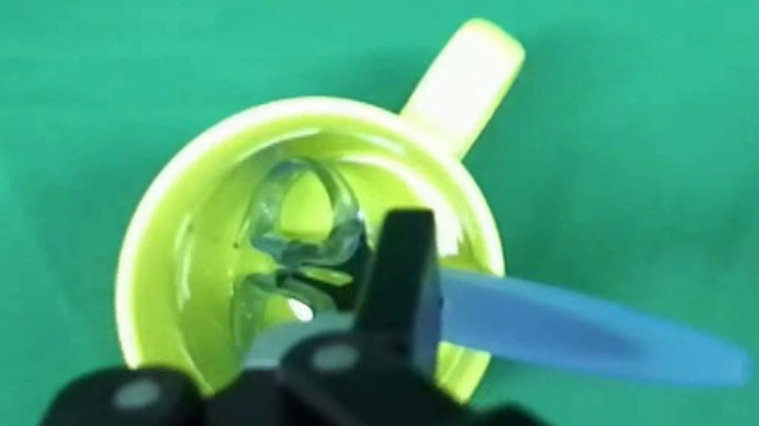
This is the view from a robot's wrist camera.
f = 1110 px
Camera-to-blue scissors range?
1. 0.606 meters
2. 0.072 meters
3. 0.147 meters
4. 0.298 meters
4
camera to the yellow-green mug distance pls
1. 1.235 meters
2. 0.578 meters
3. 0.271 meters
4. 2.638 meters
3
